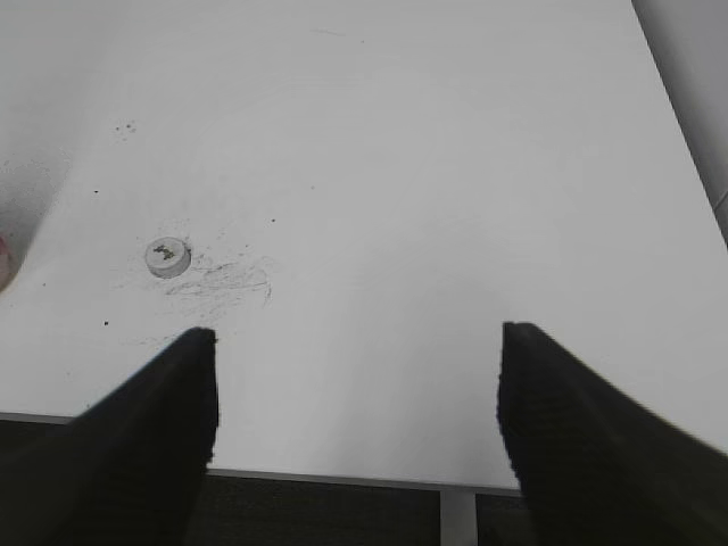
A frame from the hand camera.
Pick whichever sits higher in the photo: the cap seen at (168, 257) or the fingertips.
the cap seen at (168, 257)
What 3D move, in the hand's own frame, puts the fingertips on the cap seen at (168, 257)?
134 millimetres left, 96 millimetres down, 268 millimetres forward
